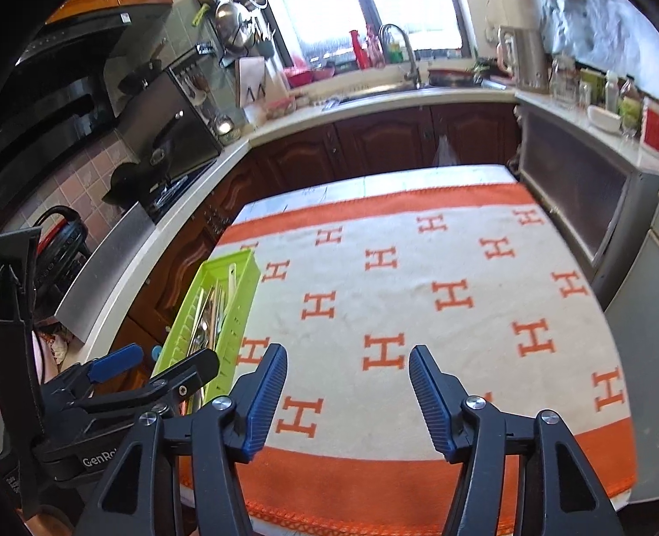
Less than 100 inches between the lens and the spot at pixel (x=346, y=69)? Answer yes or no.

Yes.

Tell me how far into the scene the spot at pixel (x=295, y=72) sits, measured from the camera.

Depth: 47.1 inches.

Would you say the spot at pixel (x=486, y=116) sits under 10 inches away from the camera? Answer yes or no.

No.

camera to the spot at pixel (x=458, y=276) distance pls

12.5 inches from the camera.

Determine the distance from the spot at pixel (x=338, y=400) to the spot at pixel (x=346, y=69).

Around 62.0 inches, point to point.

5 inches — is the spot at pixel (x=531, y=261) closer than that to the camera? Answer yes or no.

No.

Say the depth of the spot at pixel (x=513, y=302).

Approximately 10.3 inches.

